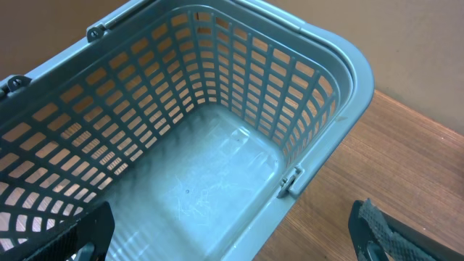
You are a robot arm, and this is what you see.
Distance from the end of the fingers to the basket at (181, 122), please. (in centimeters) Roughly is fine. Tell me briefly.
42 centimetres in a straight line.

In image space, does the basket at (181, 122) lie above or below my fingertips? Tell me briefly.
In the shot, the basket at (181, 122) is above the fingertips.

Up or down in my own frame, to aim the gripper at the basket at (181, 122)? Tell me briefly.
It's down.

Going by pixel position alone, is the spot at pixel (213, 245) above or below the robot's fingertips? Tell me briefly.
In the shot, the spot at pixel (213, 245) is below the robot's fingertips.

